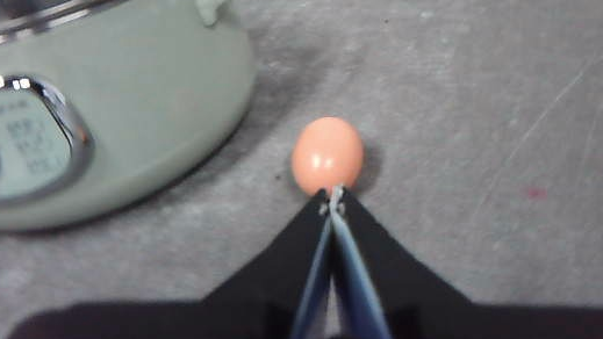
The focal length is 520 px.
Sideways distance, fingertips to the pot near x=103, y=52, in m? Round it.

For the fingers to line up with the pot near x=103, y=52, the hand should shift 0.12 m to the left.

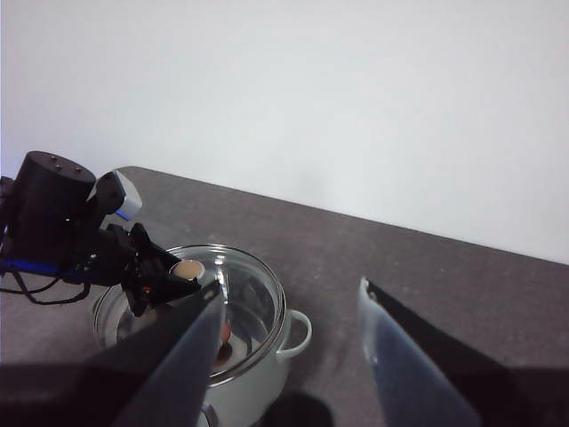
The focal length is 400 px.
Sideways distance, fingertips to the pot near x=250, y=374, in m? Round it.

For the fingers to line up with the pot near x=250, y=374, the hand should shift 0.05 m to the left.

